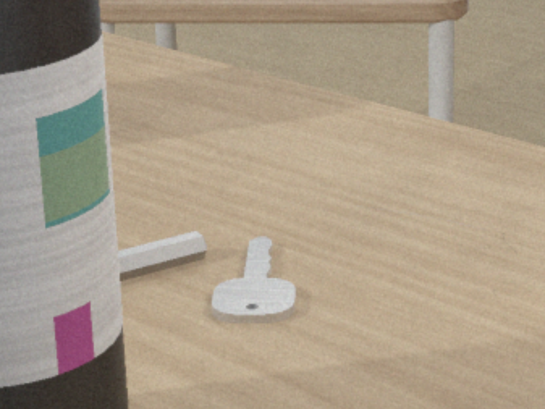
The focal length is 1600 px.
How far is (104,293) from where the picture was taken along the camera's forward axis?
0.383 meters

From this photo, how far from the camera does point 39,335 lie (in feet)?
1.217

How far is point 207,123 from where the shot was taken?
655 millimetres

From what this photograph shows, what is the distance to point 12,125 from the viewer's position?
350 mm

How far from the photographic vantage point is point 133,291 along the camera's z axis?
51.0 centimetres

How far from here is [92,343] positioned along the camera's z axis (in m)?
0.382
